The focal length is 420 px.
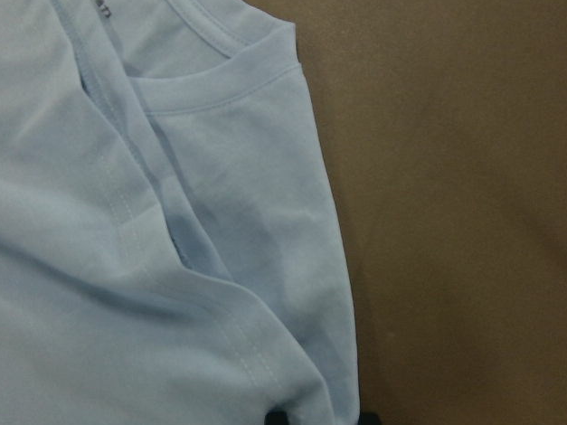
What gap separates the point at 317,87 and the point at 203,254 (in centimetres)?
8.6

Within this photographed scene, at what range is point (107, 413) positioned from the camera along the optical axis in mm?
166

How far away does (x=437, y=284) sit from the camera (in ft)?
0.515

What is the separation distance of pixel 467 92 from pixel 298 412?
141 mm

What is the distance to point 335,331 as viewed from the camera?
15.8 centimetres

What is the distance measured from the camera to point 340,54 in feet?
0.592

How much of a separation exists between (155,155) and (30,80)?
79 millimetres

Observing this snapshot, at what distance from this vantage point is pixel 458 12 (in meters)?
0.174

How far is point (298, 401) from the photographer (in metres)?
0.155

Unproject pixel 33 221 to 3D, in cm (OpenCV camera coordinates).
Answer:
(-11.0, 0.4, 18.4)

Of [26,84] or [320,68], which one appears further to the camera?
[26,84]

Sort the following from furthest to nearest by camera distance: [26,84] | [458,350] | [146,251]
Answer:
[26,84] > [146,251] > [458,350]

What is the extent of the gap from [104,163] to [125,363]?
0.087m

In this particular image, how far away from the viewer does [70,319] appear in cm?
17.6

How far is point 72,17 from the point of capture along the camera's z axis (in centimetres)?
20.7

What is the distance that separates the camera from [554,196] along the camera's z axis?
155 mm

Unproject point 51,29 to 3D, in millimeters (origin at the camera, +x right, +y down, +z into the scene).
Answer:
(-116, -91, 208)

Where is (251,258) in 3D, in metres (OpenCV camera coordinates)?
(-0.013, 0.019, 0.170)

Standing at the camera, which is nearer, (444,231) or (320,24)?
(444,231)

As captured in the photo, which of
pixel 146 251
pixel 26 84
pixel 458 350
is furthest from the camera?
pixel 26 84

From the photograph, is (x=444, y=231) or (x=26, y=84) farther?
(x=26, y=84)
